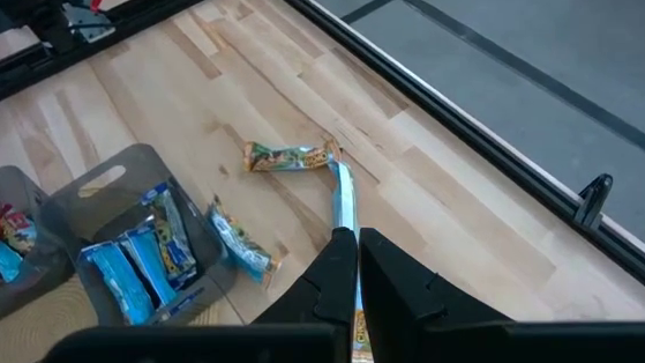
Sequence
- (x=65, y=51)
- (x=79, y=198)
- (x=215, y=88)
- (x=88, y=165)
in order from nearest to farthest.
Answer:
(x=79, y=198) → (x=88, y=165) → (x=215, y=88) → (x=65, y=51)

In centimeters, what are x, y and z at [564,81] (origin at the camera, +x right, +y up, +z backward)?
(108.8, 44.8, -166.1)

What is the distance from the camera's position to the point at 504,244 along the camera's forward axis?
1.396ft

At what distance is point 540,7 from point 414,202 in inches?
79.87

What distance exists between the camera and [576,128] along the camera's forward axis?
151.7 centimetres

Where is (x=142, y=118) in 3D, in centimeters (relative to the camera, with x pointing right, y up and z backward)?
(-27.5, 9.6, -57.7)

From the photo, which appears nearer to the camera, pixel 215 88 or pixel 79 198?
pixel 79 198

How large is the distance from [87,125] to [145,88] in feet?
0.343

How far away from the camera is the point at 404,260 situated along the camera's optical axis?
0.271ft

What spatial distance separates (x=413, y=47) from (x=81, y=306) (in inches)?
70.27

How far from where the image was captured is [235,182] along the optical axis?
50.3 cm

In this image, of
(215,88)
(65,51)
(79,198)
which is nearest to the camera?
(79,198)

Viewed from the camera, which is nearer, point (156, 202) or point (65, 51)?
point (156, 202)

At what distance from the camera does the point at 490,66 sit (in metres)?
1.749

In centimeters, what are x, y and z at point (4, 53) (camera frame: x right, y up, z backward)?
(-57.2, 22.9, -67.9)

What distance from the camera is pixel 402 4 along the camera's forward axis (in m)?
2.034

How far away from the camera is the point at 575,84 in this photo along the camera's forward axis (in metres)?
1.644

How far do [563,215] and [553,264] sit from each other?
6.1cm

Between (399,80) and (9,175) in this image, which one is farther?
(399,80)

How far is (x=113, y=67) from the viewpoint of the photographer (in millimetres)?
644

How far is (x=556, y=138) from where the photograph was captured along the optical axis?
150.1cm

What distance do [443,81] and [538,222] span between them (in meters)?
1.411

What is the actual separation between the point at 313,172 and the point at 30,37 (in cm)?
61.8
